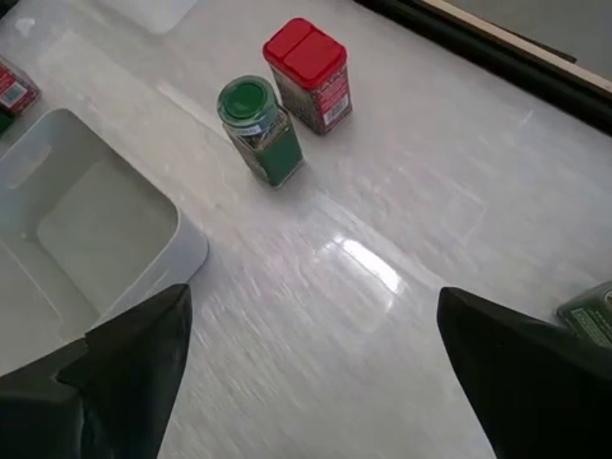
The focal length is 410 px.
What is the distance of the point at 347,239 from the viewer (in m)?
0.372

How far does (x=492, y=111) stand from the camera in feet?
1.271

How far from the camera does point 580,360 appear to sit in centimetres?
6.9

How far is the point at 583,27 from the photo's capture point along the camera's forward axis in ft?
1.305

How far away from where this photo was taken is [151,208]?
1.364 feet

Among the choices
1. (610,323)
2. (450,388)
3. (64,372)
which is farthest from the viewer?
(450,388)

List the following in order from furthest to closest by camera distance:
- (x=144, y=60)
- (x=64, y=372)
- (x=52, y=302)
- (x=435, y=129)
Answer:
(x=144, y=60)
(x=435, y=129)
(x=52, y=302)
(x=64, y=372)

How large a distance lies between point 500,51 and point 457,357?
381 mm

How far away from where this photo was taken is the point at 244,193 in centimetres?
40.5

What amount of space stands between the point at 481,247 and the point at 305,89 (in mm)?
194

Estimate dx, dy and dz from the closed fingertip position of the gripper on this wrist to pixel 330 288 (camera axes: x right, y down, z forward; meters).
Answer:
(0.018, 0.032, 0.251)

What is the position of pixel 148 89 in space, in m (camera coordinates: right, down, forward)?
(-0.183, -0.162, 0.469)

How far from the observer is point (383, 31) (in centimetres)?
43.7

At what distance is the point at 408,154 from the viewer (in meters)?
0.388

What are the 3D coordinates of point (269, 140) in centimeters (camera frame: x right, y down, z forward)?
(-2.9, -7.0, 32.6)

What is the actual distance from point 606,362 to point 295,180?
34.2cm

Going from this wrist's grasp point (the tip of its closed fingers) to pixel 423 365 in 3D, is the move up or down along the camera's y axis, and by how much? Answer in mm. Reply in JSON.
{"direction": "down", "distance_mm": 87}

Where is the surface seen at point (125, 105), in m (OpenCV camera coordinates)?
(-0.210, -0.144, 0.468)

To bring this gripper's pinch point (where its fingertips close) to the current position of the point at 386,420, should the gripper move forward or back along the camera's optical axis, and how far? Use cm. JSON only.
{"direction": "forward", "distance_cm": 21.1}

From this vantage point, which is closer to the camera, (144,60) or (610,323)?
(610,323)

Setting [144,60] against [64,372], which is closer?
[64,372]

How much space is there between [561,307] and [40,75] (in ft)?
2.033

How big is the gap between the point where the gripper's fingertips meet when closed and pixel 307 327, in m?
0.252

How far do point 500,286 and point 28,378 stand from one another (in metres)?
0.342

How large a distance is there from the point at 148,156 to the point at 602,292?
1.348 feet

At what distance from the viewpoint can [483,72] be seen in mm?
402

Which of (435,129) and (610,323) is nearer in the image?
(610,323)
